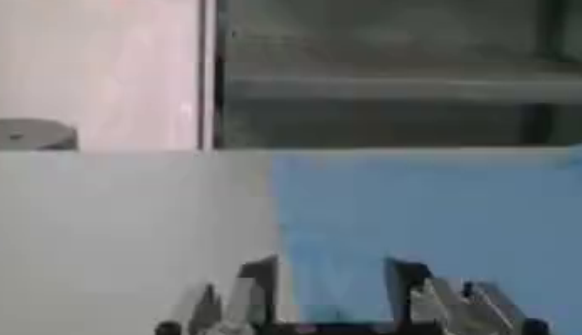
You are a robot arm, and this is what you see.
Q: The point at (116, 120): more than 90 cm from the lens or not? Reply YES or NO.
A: YES
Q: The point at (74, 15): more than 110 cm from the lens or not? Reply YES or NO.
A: YES
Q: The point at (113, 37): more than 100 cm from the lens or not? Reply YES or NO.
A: YES
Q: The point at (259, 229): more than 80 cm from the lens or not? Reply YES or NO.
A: NO
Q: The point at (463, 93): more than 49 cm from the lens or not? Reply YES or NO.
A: YES
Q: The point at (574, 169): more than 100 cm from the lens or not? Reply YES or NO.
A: NO
